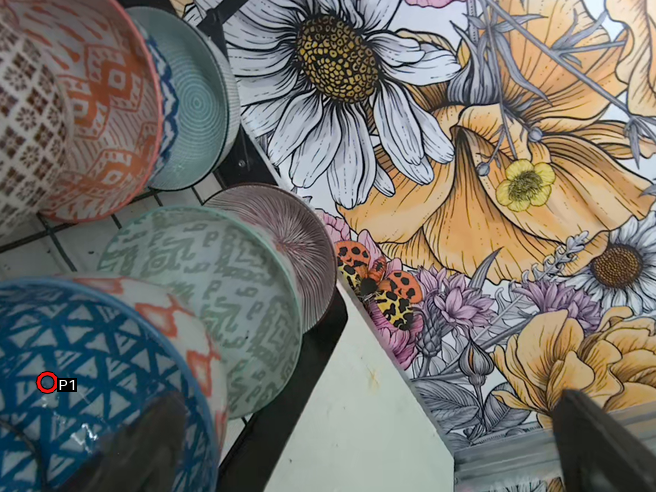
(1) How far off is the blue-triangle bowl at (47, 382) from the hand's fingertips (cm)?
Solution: 17.7cm.
